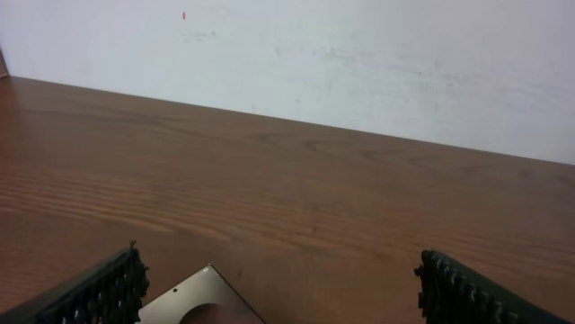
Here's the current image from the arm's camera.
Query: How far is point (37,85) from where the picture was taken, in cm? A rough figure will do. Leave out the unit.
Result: 56
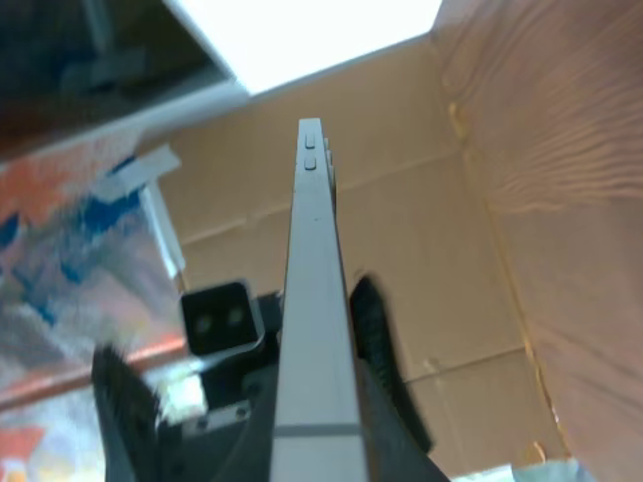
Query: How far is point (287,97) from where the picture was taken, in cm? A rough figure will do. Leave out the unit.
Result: 81
